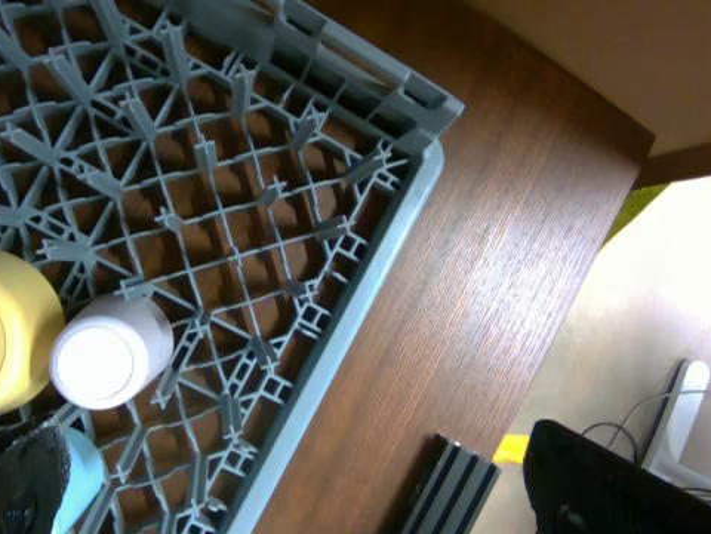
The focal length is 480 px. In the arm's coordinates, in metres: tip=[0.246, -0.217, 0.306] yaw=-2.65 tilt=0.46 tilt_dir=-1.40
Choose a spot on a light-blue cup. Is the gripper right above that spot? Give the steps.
Light-blue cup: at (85, 481)
Spot straight below the gripper: (238, 311)
Gap right in the image ≈ -0.108 m
Gap up in the image ≈ -0.115 m
Image right, in the arm's axes = (cos(yaw), sin(yaw)) = (cos(-2.65), sin(-2.65)) = (-0.882, -0.472)
Image up, in the arm's axes = (-sin(yaw), cos(yaw)) = (0.472, -0.882)
Move = gap right · image right + gap up · image up = -0.108 · (-0.882, -0.472) + (-0.115) · (0.472, -0.882) = (0.041, 0.152) m
New position = tip + move = (0.246, -0.217) + (0.041, 0.152) = (0.287, -0.065) m
Length of the move = √(0.041² + 0.152²) = 0.157 m
Lined up (within 0.02 m)? 0.157 ≥ 0.02, so no
